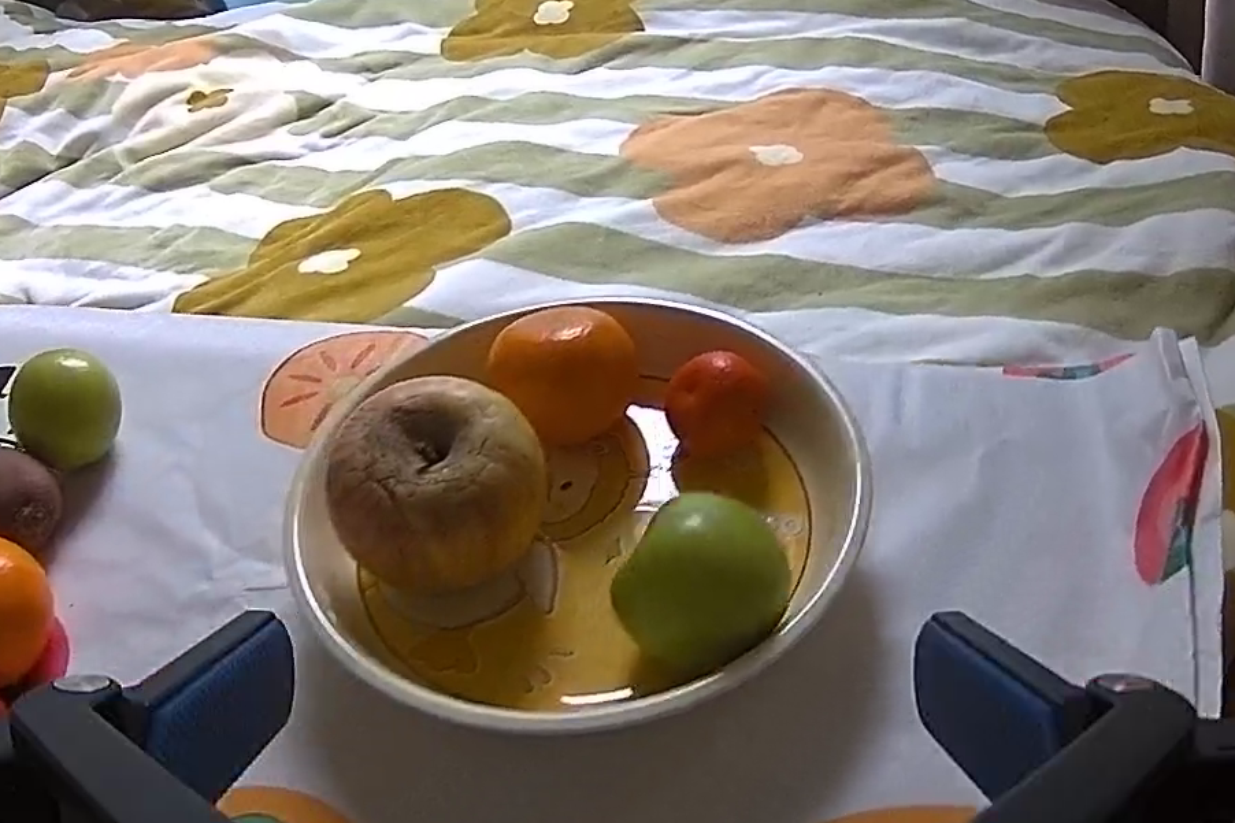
Operator: Which half of the picture (left or right) would you mask so that the kiwi at <7, 495> disappears?
Robot: left
Operator: If this photo were printed on thin paper and viewed through the back against a light, would the kiwi at <7, 495> appear to the left or right of the green fruit at <707, 581>?
Robot: right
Operator: If the items were numbered upward starting from the bottom of the picture, which of the green fruit at <707, 581> or the orange at <570, 364> gets the smaller number?
Robot: the green fruit
Operator: Treated as a south-up map, would the orange at <570, 364> lie to the north of the kiwi at <7, 495>?
Robot: no
